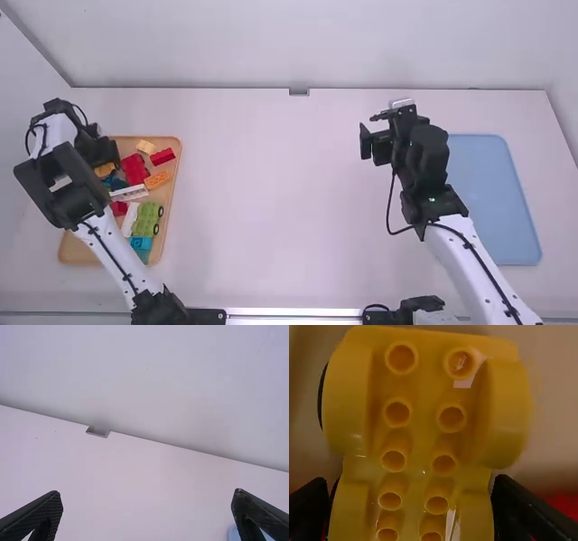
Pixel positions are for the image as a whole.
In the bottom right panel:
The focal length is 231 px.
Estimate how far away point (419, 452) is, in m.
0.073
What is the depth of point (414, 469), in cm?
7.5
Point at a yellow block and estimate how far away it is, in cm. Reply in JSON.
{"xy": [423, 409], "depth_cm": 6.9}
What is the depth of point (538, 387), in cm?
9.1
